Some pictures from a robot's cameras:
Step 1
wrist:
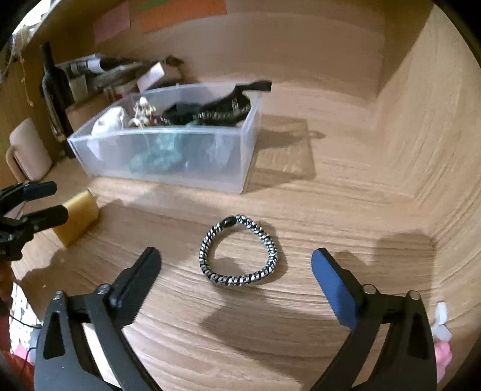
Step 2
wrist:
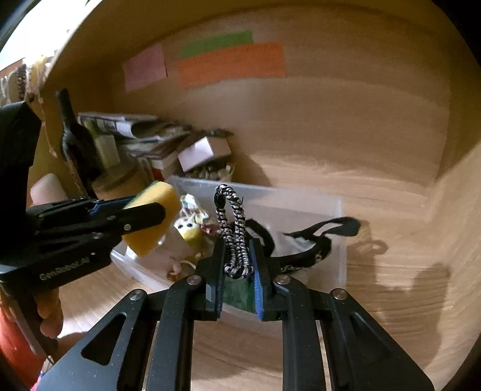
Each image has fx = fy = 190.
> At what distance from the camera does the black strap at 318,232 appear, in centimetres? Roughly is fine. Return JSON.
{"value_cm": 16}
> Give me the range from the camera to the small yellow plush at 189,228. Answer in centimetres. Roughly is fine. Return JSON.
{"value_cm": 24}
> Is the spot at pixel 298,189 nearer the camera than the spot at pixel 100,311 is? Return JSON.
{"value": false}
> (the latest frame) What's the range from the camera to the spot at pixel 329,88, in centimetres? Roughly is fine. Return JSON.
{"value_cm": 22}
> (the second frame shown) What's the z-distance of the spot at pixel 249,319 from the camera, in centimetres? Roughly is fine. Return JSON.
{"value_cm": 11}
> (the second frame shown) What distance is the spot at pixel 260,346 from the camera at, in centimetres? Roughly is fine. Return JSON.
{"value_cm": 14}
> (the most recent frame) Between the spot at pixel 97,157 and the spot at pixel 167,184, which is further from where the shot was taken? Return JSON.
{"value": "spot at pixel 97,157"}
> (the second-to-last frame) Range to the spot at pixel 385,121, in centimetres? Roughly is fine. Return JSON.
{"value_cm": 23}
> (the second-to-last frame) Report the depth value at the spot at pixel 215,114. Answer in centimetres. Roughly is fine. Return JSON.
{"value_cm": 18}
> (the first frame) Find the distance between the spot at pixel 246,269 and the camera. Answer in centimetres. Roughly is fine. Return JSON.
{"value_cm": 13}
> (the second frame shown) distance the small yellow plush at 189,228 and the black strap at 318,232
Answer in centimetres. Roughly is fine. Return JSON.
{"value_cm": 16}
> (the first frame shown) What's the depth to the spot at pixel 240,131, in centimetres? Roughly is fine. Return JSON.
{"value_cm": 13}
